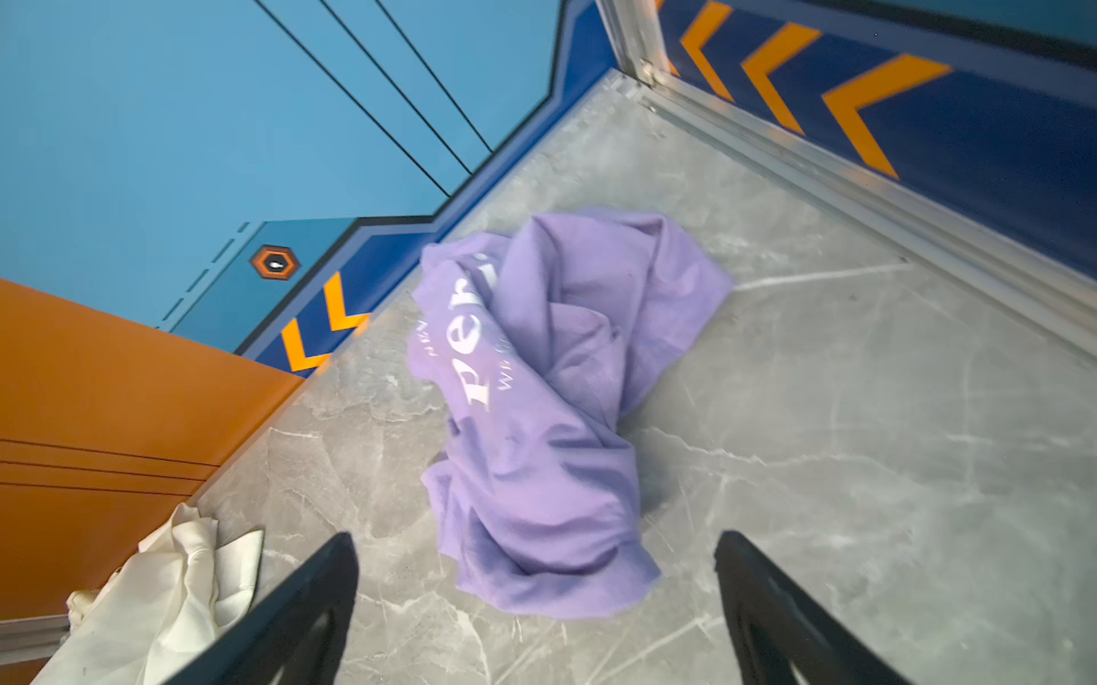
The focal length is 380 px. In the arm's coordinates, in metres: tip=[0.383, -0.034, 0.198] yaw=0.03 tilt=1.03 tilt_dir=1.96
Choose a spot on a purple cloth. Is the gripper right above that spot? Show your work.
Purple cloth: at (561, 312)
Where the gripper would land: (683, 542)
Error right in the picture ≈ -0.045 m
Error up in the picture ≈ 0.133 m
Picture right, in the arm's axes = (cos(yaw), sin(yaw)) = (cos(0.03), sin(0.03)) = (1.000, 0.030)
Picture up, in the arm's axes = (-sin(yaw), cos(yaw)) = (-0.030, 1.000)
Move = error right × picture right + error up × picture up = -0.045 × (1.000, 0.030) + 0.133 × (-0.030, 1.000) = (-0.049, 0.132) m
New position = tip + move = (0.383, -0.034) + (-0.049, 0.132) = (0.334, 0.098) m
Length of the move = √((-0.049)² + 0.132²) = 0.141 m
Lined up (within 0.02 m)? 0.141 ≥ 0.02, so no
